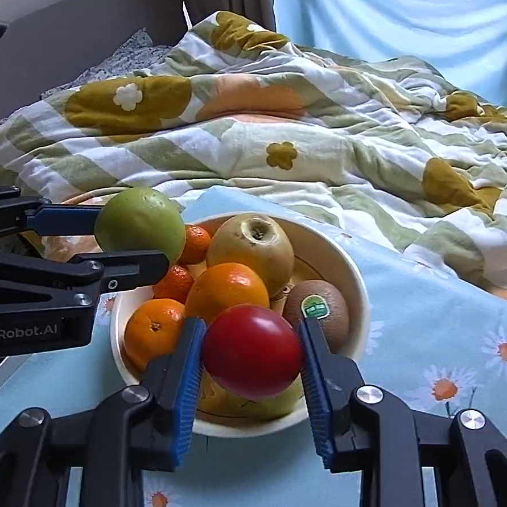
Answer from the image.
A grasp on the small red tomato requires a jaw opening of about 1.3 inches.
The direct distance between the kiwi seen at (318, 300) and the small red tomato seen at (252, 351) works out to 5.8 inches.
